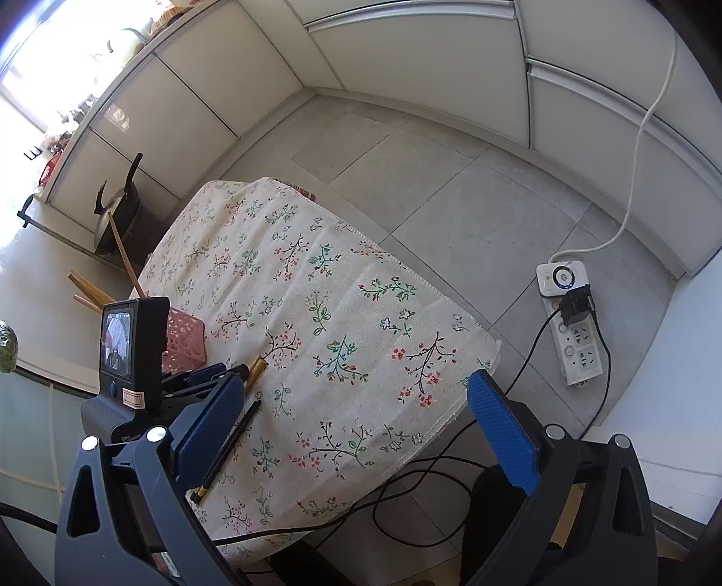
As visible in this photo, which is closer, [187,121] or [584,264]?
[584,264]

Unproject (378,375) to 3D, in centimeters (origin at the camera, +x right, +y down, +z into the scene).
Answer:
(1.9, 6.5, 22.5)

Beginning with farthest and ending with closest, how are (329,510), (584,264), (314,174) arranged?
(314,174) > (584,264) > (329,510)

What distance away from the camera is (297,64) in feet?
2.848

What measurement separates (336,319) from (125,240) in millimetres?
1057

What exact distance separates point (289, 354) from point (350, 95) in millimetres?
1059

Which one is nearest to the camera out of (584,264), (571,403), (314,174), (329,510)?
(329,510)

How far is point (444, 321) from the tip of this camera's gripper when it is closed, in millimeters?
120

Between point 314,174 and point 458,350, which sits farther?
point 314,174

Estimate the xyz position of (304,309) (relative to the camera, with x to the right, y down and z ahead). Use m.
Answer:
(-0.054, 0.012, 0.286)

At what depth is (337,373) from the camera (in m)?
0.242

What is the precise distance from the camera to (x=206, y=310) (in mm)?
362

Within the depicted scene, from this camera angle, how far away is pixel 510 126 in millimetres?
432

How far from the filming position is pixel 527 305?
1.404 ft

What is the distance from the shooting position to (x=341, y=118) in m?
0.912

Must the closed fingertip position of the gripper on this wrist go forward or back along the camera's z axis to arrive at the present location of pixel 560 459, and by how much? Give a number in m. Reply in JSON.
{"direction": "back", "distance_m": 0.080}

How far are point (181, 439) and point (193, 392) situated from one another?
154 mm

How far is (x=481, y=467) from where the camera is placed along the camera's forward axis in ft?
1.180

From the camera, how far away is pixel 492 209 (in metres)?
0.521

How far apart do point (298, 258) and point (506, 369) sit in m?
0.373

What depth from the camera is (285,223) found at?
351 millimetres

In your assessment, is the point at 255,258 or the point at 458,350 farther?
the point at 255,258

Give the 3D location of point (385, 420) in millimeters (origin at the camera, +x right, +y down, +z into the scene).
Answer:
(23, 98, 206)

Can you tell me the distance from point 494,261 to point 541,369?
0.222m

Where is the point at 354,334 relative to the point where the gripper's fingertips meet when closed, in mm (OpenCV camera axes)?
(-3, -3, 120)

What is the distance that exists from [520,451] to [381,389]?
162mm

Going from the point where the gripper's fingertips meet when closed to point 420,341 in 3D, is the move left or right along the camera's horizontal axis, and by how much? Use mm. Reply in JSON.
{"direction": "right", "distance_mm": 51}
